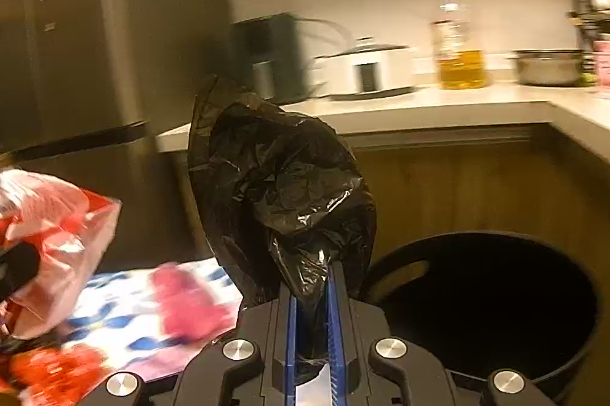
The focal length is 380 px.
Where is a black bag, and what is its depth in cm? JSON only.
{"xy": [277, 188], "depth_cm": 11.5}
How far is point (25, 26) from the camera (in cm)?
86.2
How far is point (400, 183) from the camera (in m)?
0.85
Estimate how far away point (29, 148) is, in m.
1.02
